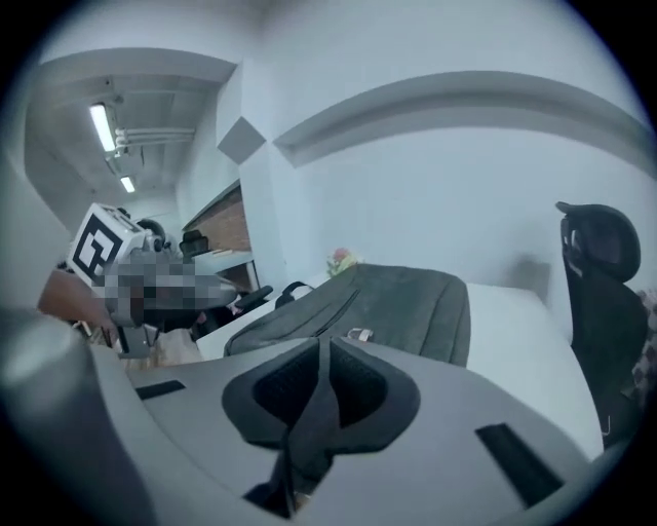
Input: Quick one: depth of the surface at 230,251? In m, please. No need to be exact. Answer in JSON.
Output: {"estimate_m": 1.58}
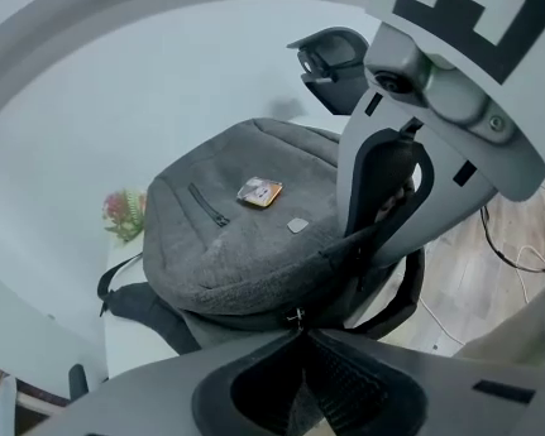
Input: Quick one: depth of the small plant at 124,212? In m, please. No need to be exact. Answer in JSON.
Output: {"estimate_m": 0.39}
